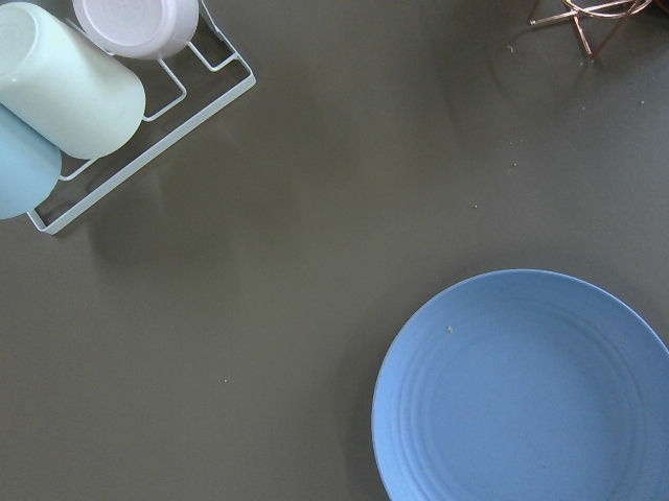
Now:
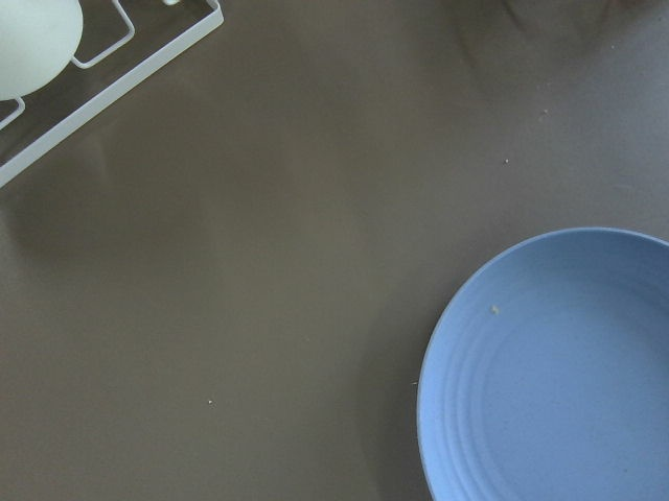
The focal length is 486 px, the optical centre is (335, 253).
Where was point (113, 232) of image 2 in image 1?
[164, 247]
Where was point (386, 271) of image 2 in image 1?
[366, 291]
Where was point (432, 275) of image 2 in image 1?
[403, 296]
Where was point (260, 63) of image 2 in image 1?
[282, 117]
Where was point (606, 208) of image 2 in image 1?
[559, 250]
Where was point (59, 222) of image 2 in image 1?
[126, 237]
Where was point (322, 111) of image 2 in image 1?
[327, 158]
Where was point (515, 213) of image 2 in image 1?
[478, 250]
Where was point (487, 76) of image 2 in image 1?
[467, 133]
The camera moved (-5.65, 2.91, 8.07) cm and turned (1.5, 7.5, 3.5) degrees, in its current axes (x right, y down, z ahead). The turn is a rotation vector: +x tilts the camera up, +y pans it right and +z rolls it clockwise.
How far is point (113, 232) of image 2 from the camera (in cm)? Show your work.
In image 1: (164, 247)
Lens distortion: small
Without the rotation = (164, 247) rotated by (-1.5, -7.5, -3.5) degrees = (89, 273)
Parallax in y = 273 - 232 = 41 px
Pixels from centre = 273 - 253 = 20 px
Depth = (focal length × move down - pixels from centre × move ahead) / parallax = (486 × 2.91 - 20 × 8.07) / 41 = (1414.26 - 161.4) / 41 = 1252.86 / 41 = 30.6 cm
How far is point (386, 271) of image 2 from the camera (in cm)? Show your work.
In image 1: (366, 291)
Lens distortion: small
Without the rotation = (366, 291) rotated by (-1.5, -7.5, -3.5) degrees = (305, 304)
Parallax in x = 305 - 386 = -81 px
Pixels from centre = 305 - 335 = -30 px
Depth = (focal length × move right - pixels from centre × move ahead) / parallax = (486 × (-5.65) - (-30) × 8.07) / (-81) = (-2745.9 - (-242.1)) / (-81) = -2503.8 / (-81) = 30.9 cm
